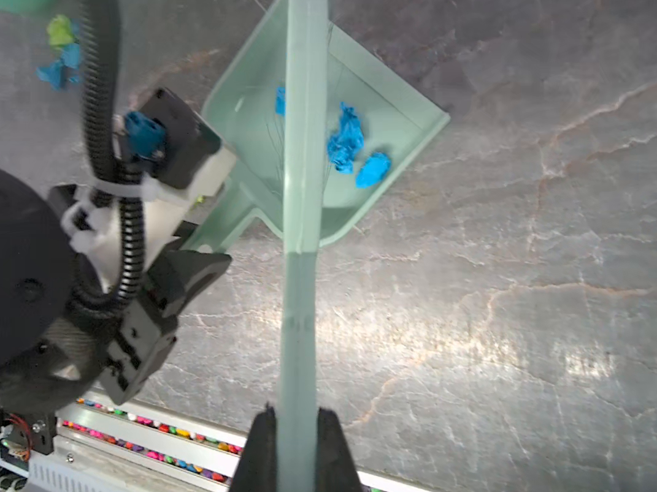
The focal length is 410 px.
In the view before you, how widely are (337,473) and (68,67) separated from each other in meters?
0.44

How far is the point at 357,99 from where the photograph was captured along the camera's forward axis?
11.02 inches

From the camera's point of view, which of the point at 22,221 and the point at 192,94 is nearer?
the point at 22,221

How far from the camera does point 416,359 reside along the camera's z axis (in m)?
0.30

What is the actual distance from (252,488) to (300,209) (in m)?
0.06

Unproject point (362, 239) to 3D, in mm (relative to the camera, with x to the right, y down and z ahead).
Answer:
(23, -5, 297)

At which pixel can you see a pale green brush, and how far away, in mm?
(304, 102), 96 mm

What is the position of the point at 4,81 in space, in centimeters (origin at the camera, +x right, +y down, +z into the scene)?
(-35.8, -17.0, 40.9)

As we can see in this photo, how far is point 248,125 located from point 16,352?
0.24m

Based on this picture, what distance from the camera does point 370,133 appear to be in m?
0.28

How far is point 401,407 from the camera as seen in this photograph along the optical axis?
1.015ft

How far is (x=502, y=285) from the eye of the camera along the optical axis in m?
0.27

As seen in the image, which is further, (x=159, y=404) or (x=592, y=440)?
(x=159, y=404)

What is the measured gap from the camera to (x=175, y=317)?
0.21 m

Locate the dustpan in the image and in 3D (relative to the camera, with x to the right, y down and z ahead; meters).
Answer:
[397,102], at (0.045, -0.090, 0.271)

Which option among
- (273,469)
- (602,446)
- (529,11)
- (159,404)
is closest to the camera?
(273,469)

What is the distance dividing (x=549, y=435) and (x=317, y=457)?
0.812 ft

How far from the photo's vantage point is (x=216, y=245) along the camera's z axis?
0.936ft

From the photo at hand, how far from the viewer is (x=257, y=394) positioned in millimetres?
353
